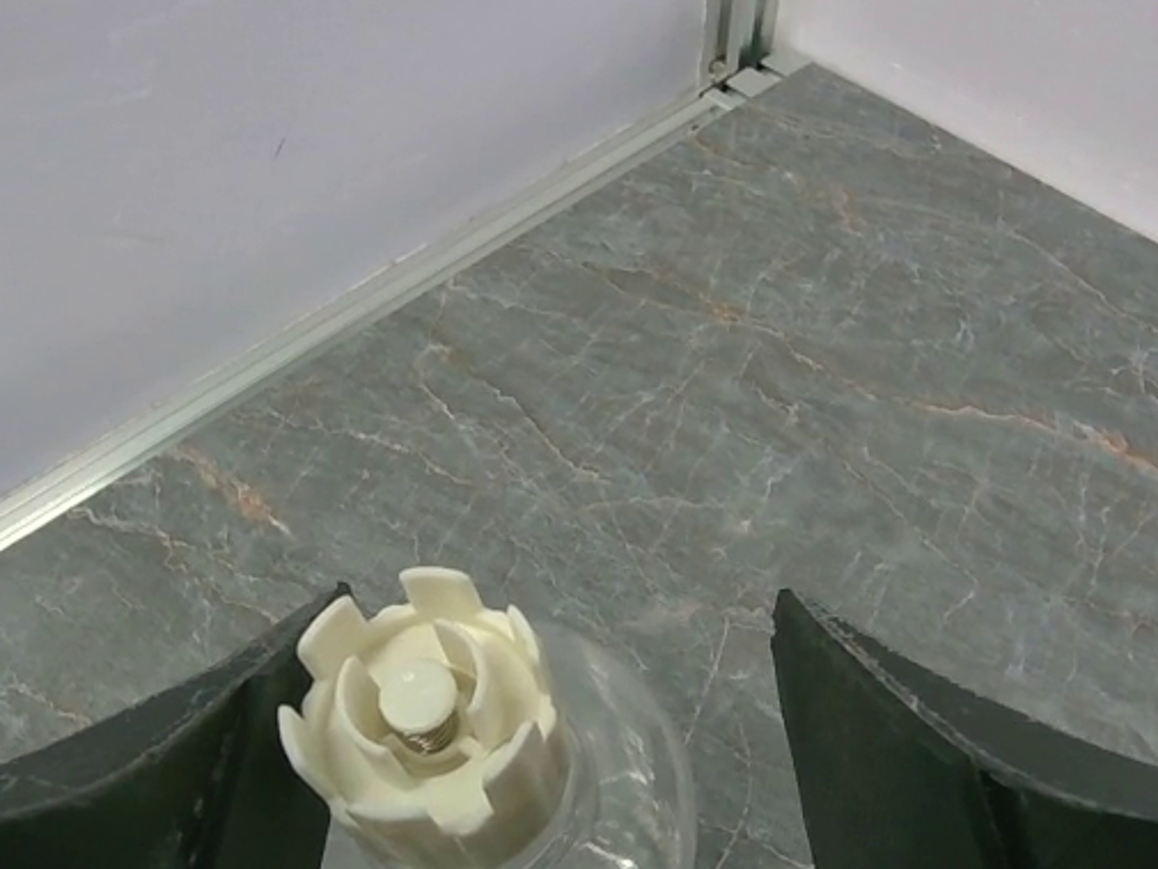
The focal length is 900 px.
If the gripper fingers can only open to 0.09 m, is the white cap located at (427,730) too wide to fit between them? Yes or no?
No.
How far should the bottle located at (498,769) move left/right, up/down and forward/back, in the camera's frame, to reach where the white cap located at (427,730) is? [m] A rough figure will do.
Left by 0.01 m, then up by 0.00 m, then forward by 0.00 m.
